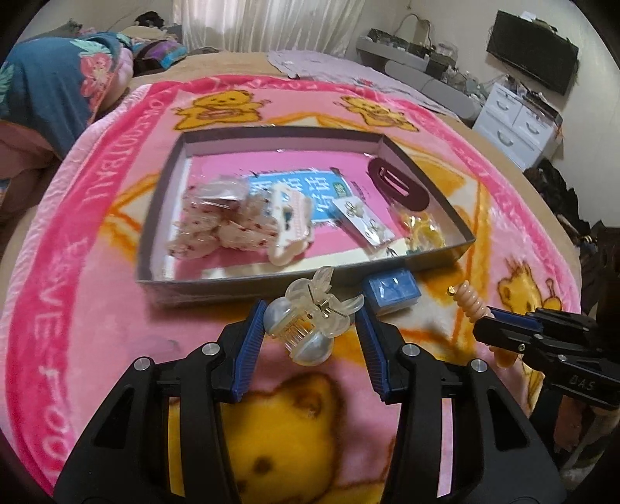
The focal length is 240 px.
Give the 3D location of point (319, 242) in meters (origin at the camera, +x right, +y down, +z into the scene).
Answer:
(0.009, -0.005, 0.218)

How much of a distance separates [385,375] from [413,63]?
257.8cm

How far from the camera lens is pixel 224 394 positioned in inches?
2.39

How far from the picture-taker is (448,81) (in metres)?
1.466

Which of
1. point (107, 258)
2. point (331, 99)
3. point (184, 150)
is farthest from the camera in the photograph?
point (331, 99)

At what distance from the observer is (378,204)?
0.880 feet

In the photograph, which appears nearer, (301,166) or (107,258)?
(107,258)

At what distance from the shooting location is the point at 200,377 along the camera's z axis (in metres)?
0.061

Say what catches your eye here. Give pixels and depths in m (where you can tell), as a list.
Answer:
- earring card [364,221]: 0.230 m
- bagged dotted scrunchie [217,225]: 0.175 m
- maroon clip [399,182]: 0.259 m
- peach coil [470,302]: 0.137 m
- dark screen [531,50]
- small blue box [391,292]: 0.171 m

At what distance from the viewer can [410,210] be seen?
0.815 feet

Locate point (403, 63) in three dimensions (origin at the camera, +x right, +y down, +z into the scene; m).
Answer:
(0.908, -1.762, 1.660)

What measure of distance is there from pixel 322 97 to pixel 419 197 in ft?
1.436

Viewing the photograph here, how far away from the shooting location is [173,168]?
22.7 centimetres

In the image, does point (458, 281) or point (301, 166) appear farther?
point (301, 166)

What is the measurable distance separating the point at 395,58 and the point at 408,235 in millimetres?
2475

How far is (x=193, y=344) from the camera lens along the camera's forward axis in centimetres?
14.1

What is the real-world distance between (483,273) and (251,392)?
10.87 inches

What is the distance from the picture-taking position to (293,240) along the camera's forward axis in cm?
18.1
